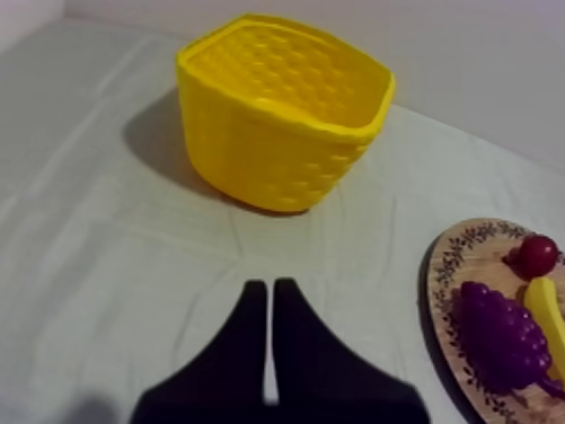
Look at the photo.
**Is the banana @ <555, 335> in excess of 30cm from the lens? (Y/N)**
Y

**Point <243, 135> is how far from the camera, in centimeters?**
34.7cm

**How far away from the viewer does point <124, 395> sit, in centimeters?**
24.4cm

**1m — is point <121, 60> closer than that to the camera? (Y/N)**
Y

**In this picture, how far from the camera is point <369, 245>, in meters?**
0.426m

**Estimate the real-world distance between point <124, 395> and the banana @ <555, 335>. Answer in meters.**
0.383m

